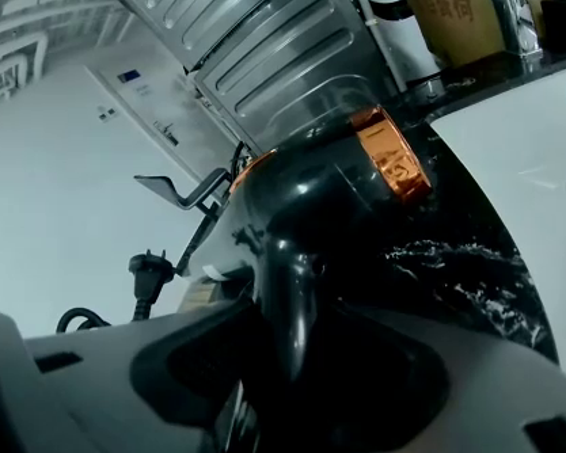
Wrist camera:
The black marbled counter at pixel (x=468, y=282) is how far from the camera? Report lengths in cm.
I'd estimate 9.2 centimeters.
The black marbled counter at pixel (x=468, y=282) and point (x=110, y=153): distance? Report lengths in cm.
Best guess: 219.2 centimeters.
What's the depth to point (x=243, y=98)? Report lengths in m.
Depth: 0.550 meters.
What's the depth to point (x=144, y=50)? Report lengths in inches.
I'd estimate 67.0 inches.
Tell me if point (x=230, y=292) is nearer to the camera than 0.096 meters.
No
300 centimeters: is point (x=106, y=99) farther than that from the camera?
No
